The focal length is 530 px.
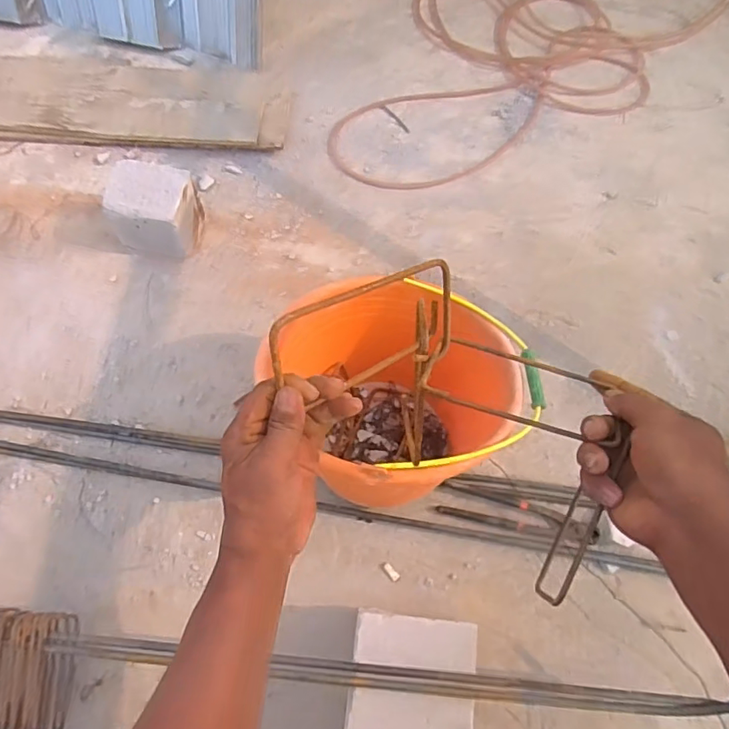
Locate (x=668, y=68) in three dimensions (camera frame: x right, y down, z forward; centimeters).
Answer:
(74.8, -73.0, 130.3)

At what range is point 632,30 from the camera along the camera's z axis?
1.36m

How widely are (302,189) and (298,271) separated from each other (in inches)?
7.88

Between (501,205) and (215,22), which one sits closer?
(501,205)

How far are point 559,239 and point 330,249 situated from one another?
1.434ft

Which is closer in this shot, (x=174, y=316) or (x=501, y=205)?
(x=174, y=316)

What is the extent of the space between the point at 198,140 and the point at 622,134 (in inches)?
35.23

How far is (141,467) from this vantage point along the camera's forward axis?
2.661ft

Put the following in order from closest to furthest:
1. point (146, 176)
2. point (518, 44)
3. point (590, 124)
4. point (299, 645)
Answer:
point (299, 645)
point (146, 176)
point (590, 124)
point (518, 44)

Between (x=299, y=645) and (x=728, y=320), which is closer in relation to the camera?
(x=299, y=645)

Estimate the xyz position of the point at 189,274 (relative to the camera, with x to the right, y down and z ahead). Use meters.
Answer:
(-0.328, -0.168, 0.990)

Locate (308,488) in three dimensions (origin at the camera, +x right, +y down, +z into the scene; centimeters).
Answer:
(-4.0, 8.9, 37.8)

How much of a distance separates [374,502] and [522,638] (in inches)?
10.64

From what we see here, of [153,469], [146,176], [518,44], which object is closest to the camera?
[153,469]

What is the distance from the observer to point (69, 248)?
3.290ft

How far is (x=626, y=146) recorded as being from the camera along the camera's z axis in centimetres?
110.7

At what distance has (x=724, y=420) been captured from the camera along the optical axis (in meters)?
0.82

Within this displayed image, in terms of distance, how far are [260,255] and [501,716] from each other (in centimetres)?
83.3

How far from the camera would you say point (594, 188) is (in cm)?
106.5

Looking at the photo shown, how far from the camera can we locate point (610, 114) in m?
1.19

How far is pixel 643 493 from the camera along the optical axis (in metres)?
0.33

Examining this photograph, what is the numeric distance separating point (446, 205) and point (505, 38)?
563mm

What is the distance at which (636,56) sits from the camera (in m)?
1.30
